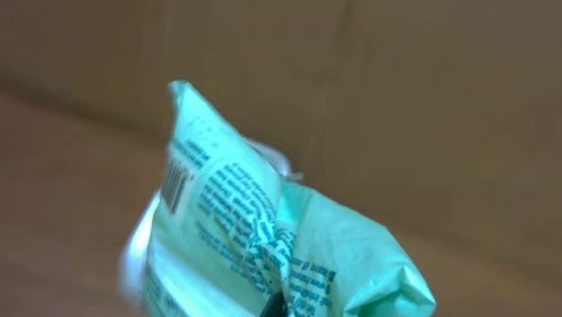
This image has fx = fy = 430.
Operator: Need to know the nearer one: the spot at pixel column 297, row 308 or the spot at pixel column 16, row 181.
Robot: The spot at pixel column 297, row 308
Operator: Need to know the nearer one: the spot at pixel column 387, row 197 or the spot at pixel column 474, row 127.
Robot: The spot at pixel column 474, row 127
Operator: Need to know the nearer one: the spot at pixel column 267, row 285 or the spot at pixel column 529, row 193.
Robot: The spot at pixel column 267, row 285
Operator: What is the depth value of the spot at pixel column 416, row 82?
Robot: 33.6 centimetres
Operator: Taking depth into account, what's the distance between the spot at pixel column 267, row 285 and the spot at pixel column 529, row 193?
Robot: 36.1 centimetres
